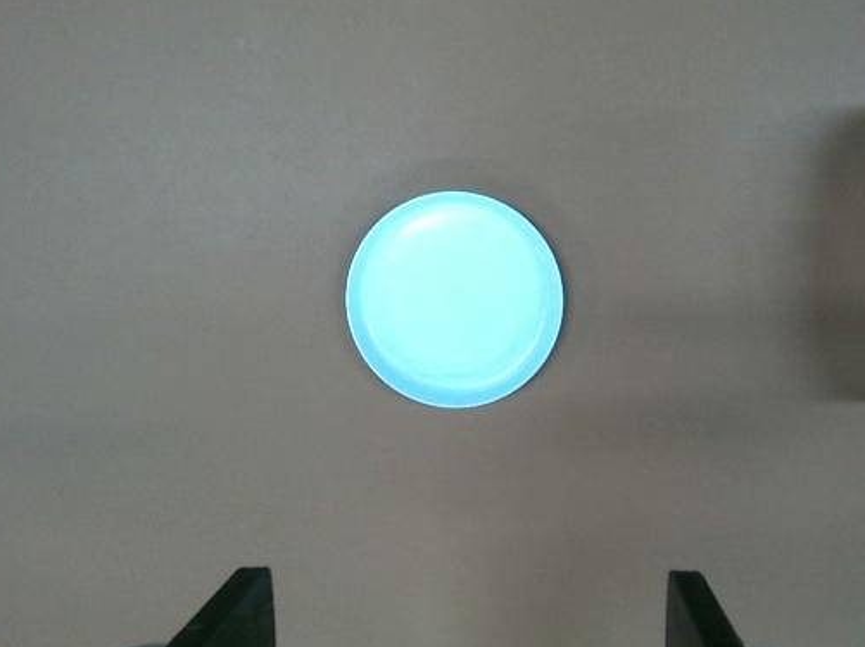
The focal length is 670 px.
Can you estimate how wide the blue plate at x=454, y=295 actually is?
A: 15in
B: 7in
C: 29in
D: 4in
B
What is the distance between the camera and the blue plate at x=454, y=295?
A: 61in
B: 37in
C: 23in
C
